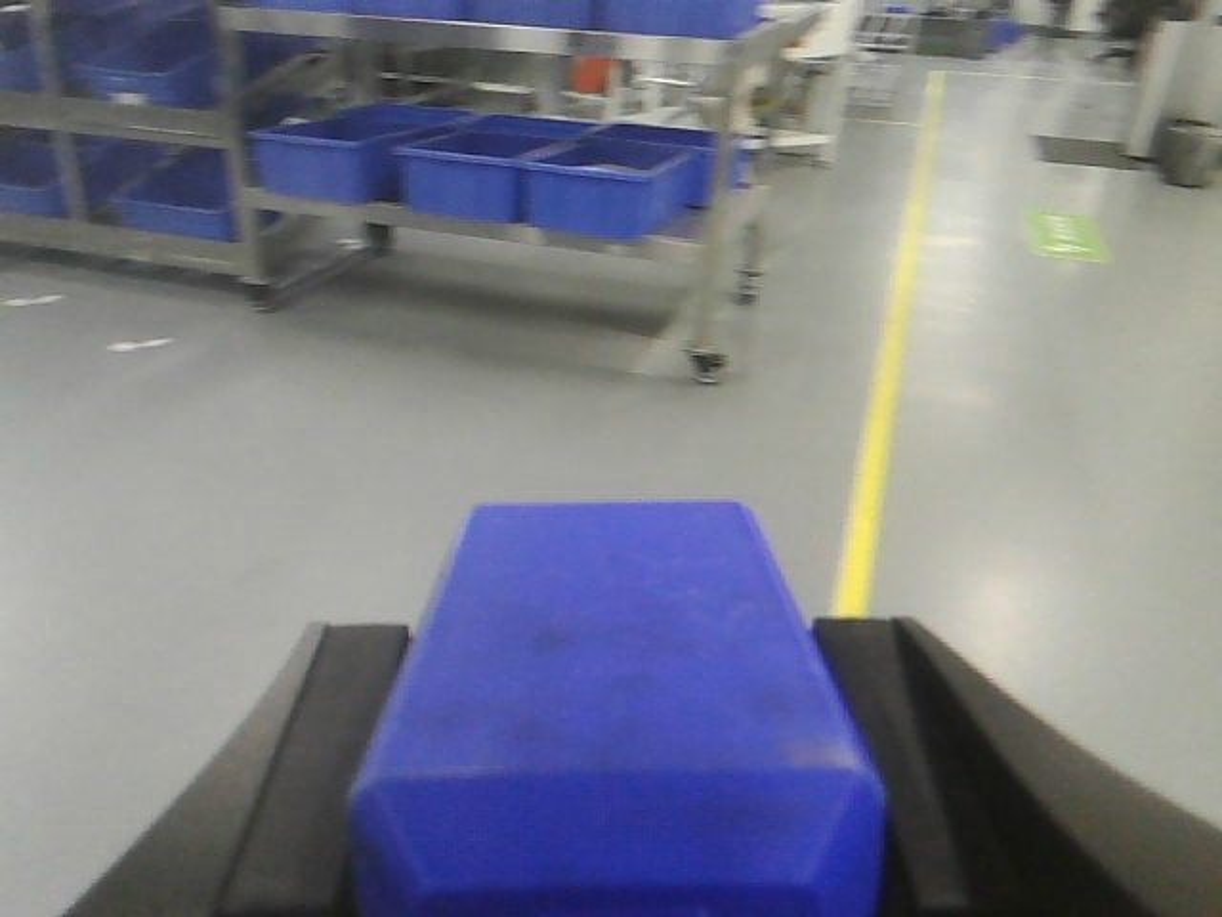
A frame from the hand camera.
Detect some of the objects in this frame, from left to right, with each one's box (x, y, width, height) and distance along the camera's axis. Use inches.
- metal shelf cart: [0, 0, 336, 279], 112.5 in
- blue plastic bin: [73, 19, 145, 88], 109.9 in
- blue plastic bin: [113, 149, 122, 92], 121.0 in
- blue plastic bin: [250, 103, 218, 100], 100.8 in
- blue plastic bin: [397, 132, 159, 90], 96.5 in
- blue plastic bin: [525, 139, 166, 102], 92.3 in

